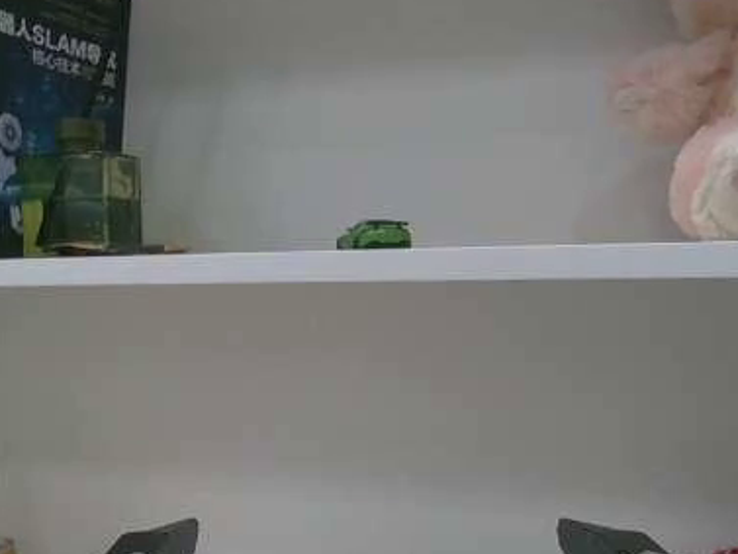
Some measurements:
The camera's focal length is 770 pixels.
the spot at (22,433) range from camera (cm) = 79
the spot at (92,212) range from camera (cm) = 62
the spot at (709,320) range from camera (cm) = 61
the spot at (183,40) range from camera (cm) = 73
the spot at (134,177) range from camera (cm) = 64
